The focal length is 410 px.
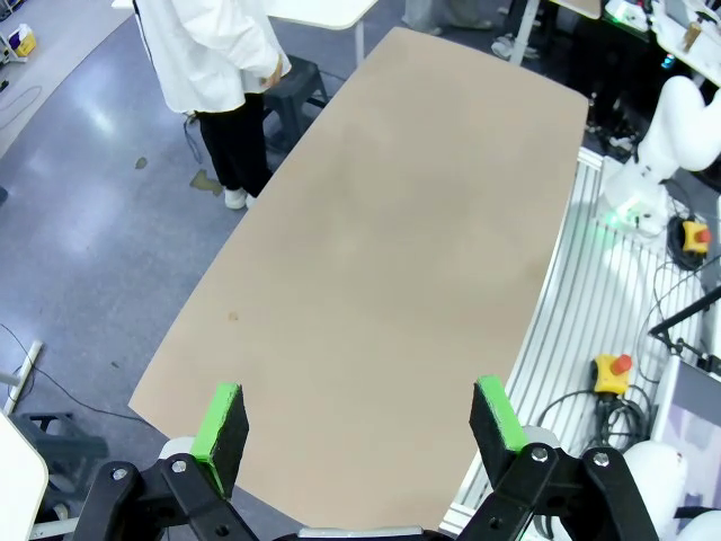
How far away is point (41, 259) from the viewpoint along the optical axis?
1.822 m

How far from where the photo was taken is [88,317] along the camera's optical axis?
66.54 inches

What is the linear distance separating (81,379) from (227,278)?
55.81 inches

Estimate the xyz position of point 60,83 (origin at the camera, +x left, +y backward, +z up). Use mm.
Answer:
(2498, -2465, 1623)

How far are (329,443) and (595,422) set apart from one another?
581mm

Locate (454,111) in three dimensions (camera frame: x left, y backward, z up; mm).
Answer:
(-229, -910, 403)

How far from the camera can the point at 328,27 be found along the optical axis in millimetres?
1084

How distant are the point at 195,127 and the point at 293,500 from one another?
2.093 m

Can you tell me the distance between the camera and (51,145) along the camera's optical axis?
2.162 metres

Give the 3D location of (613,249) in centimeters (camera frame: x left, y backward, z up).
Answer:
(-65.8, -91.6, 7.5)

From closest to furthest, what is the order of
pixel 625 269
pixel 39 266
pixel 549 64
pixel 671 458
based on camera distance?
pixel 671 458 → pixel 625 269 → pixel 39 266 → pixel 549 64

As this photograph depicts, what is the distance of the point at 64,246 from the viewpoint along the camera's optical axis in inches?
72.63

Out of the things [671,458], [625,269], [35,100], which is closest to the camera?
[671,458]

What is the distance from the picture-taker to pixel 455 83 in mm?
946

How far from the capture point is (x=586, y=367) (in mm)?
812

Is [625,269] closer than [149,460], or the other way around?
[625,269]

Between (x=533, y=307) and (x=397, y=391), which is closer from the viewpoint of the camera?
(x=397, y=391)

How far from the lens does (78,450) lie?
1.284 m

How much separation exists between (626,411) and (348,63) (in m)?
2.280

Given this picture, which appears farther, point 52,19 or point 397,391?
point 52,19

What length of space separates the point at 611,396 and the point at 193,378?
85.8 cm

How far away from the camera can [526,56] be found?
2.210m

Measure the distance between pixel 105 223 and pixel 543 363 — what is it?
2.113 metres
